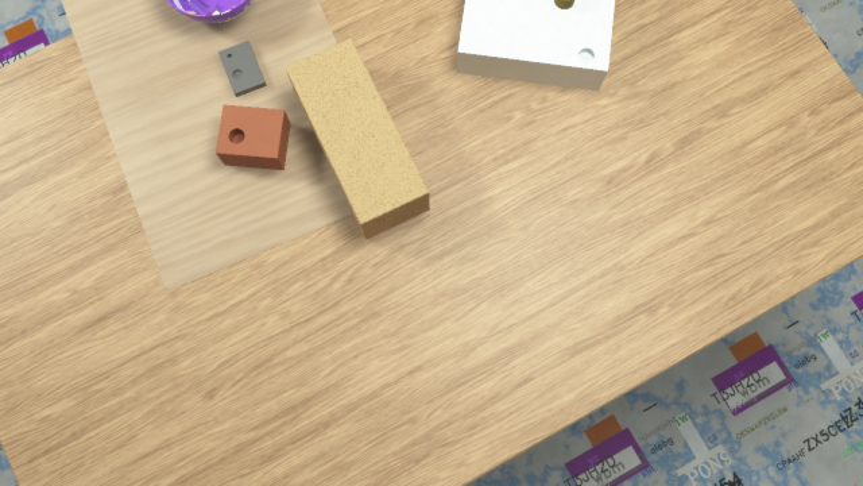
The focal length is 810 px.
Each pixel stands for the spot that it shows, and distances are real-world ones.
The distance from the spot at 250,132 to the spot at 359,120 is 13.1 cm.
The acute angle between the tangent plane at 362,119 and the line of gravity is 90 degrees.
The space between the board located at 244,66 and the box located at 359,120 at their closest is 3.6 cm.
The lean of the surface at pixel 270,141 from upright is 90 degrees.
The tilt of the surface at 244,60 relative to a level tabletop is 0 degrees.
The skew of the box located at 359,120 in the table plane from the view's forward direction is 25 degrees.
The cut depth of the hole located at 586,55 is 1.1 cm.
